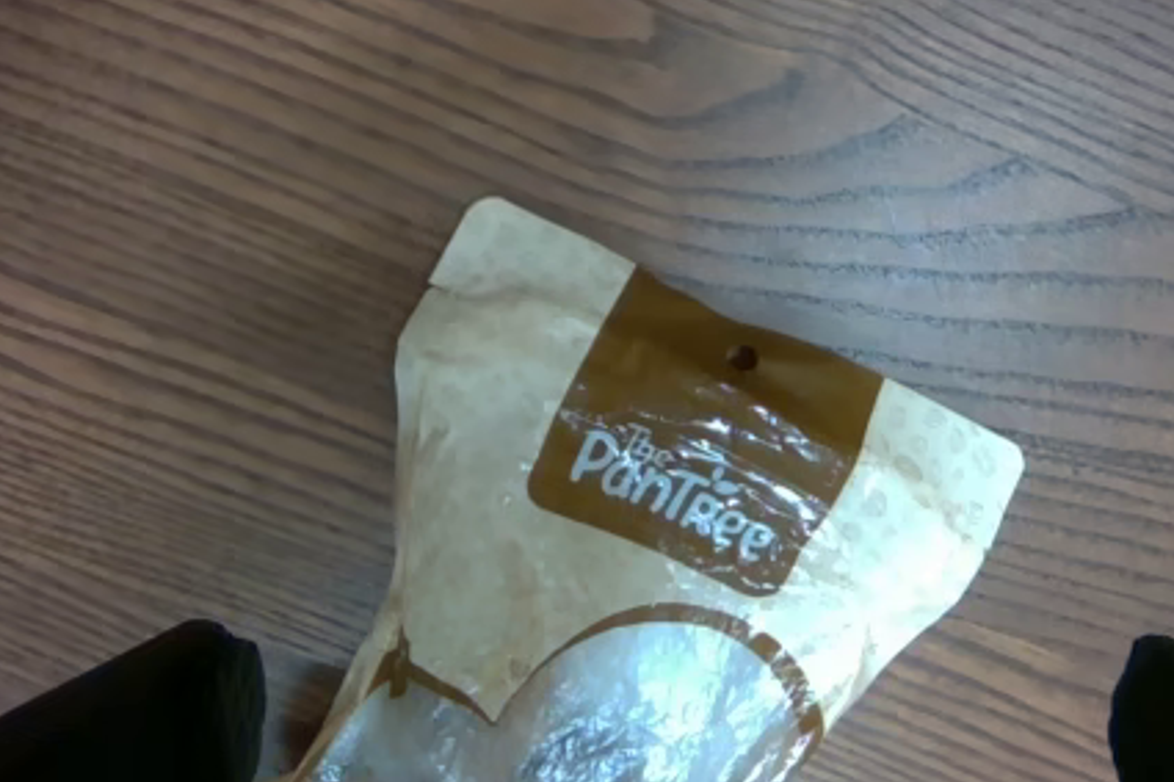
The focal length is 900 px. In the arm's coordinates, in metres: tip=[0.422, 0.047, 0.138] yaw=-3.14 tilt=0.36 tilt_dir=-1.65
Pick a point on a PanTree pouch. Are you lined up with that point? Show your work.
PanTree pouch: pixel (697, 509)
Where the gripper would land: (663, 451)
Offset right in the image ≈ 0.009 m
Offset up in the image ≈ -0.015 m
Image right, in the arm's axes = (cos(yaw), sin(yaw)) = (cos(-3.14), sin(-3.14)) = (-1.000, -0.002)
Image up, in the arm's axes = (-sin(yaw), cos(yaw)) = (0.002, -1.000)
Move = offset right × image right + offset up × image up = 0.009 × (-1.000, -0.002) + (-0.015) × (0.002, -1.000) = (-0.009, 0.015) m
Target = tip + move = (0.422, 0.047) + (-0.009, 0.015) = (0.413, 0.062) m
Distance to move = √((-0.009)² + 0.015²) = 0.017 m
Lined up (within 0.02 m)? 0.017 < 0.02, so yes
